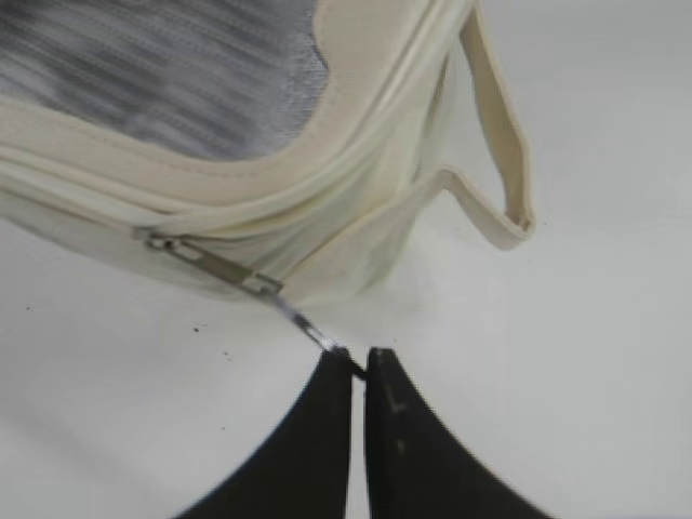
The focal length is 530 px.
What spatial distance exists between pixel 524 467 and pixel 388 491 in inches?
6.54

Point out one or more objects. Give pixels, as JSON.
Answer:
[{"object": "strap band", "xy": [492, 141]}, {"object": "zipper", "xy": [216, 265]}]

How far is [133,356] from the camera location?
0.799 feet

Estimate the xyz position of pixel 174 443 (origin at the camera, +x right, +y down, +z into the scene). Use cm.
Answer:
(-7.5, 8.6, 23.0)

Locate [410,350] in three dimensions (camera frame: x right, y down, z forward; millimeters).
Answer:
(26, 46, 230)

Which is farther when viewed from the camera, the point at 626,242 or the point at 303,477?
the point at 626,242

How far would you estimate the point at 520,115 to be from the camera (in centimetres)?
25.5

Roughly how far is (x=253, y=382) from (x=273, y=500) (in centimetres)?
17.5

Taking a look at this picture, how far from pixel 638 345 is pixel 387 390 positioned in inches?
6.52

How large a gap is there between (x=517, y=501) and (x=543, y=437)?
0.166 metres

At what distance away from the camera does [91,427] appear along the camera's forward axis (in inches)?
9.27

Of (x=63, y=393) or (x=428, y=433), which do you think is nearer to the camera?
(x=428, y=433)

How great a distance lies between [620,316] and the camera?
0.220 meters

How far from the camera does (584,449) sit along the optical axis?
0.212 metres

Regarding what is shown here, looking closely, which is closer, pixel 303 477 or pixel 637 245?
pixel 303 477

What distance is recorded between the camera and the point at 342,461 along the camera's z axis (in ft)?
0.261

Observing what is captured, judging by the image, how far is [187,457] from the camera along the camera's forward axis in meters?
0.228

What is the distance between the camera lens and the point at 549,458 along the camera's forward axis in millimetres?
213
